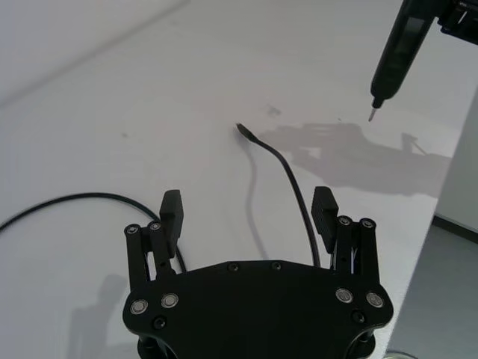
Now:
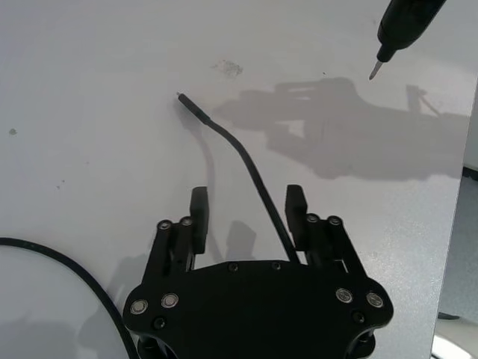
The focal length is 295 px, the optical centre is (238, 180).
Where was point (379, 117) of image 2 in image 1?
[378, 152]
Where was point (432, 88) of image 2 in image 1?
[423, 136]
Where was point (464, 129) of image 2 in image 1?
[445, 166]
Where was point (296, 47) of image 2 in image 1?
[321, 103]
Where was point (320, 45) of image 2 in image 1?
[339, 102]
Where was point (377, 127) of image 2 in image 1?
[375, 158]
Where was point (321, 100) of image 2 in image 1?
[335, 137]
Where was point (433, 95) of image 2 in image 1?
[423, 141]
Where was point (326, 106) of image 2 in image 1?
[338, 141]
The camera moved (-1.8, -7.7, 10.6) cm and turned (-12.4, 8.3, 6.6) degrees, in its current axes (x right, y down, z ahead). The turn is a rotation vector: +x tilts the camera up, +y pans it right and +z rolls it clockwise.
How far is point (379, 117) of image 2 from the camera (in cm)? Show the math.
Match in image 1: (378, 152)
Lens distortion: small
With the camera's turn undone = (378, 152) rotated by (12.4, -8.3, -6.6) degrees = (326, 75)
Parallax in x = 326 - 379 = -53 px
Pixels from centre = 326 - 238 = 88 px
Depth = (focal length * move right - pixels from centre * move ahead) / parallax = (295 * (-1.8) - 88 * 10.6) / (-53) = (-531 - 932.8) / (-53) = -1463.8 / (-53) = 27.6 cm
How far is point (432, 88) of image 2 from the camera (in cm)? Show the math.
Match in image 1: (423, 136)
Lens distortion: small
With the camera's turn undone = (423, 136) rotated by (12.4, -8.3, -6.6) degrees = (368, 55)
Parallax in x = 368 - 432 = -64 px
Pixels from centre = 368 - 238 = 130 px
Depth = (focal length * move right - pixels from centre * move ahead) / parallax = (295 * (-1.8) - 130 * 10.6) / (-64) = (-531 - 1378) / (-64) = -1909 / (-64) = 29.8 cm
